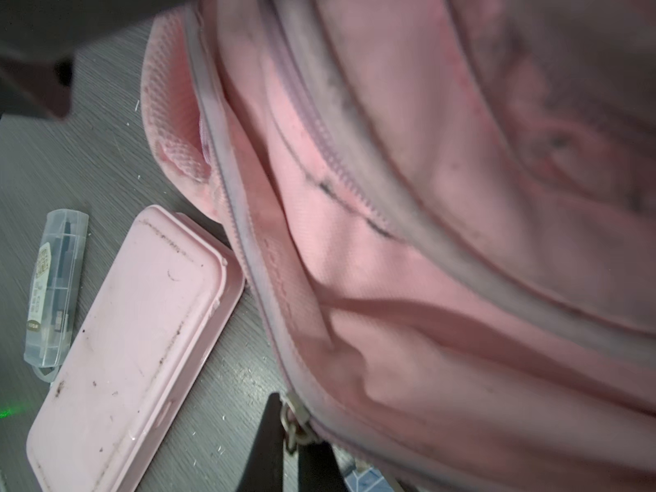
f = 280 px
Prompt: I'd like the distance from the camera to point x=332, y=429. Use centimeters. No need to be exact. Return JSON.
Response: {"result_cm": 7}

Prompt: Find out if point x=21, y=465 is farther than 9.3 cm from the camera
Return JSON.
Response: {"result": true}

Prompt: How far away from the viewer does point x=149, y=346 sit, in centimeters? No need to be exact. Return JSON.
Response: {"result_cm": 16}

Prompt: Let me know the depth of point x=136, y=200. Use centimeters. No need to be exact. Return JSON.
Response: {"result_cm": 22}

